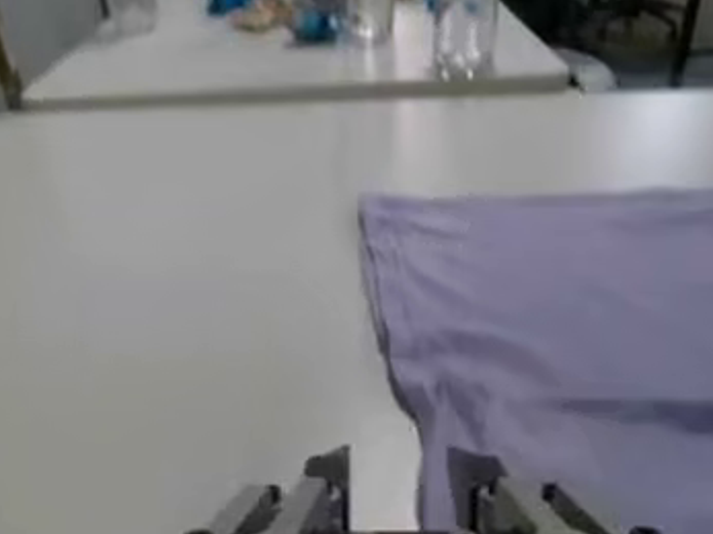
Query: depth from camera for the point at (62,512)
Use inches. A rough figure will do. Digits only.
Result: 11
Query: Say the depth of the point at (414,360). Use inches. A rough figure will do. Digits only.
Result: 13
Query: How far off is the point at (338,370) from whoever took this picture in inches? A rough figure will do. Digits only.
Result: 13
Query: am i right that the point at (132,411) is further from camera than the point at (697,31)
Result: no
Query: Give me the range from the camera to the point at (109,516). Use inches. A rough figure will do. Digits only.
Result: 11
